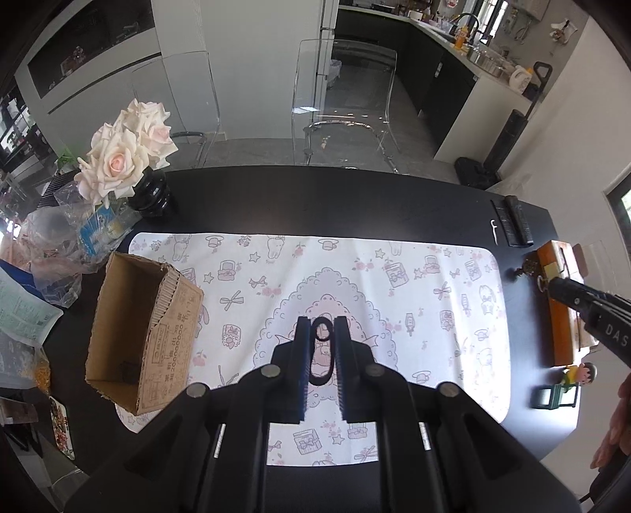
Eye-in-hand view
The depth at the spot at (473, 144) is 139 cm.
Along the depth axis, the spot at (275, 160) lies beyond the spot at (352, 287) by 108 cm.
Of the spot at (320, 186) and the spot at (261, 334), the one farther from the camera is the spot at (320, 186).
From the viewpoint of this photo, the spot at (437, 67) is 131 cm away.
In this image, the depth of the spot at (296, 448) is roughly 29 cm.
